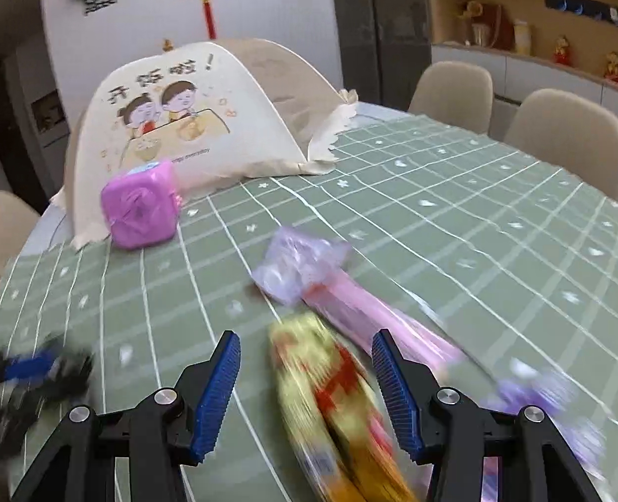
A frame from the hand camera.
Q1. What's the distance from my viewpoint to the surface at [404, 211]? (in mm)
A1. ~316mm

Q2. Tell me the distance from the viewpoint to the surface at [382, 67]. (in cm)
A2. ~152.3cm

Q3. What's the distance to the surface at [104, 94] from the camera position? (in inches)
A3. ~14.2in

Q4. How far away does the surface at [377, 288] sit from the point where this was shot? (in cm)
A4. ~23.2cm

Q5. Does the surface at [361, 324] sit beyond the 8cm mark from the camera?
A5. Yep

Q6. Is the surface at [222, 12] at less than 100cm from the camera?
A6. Nope

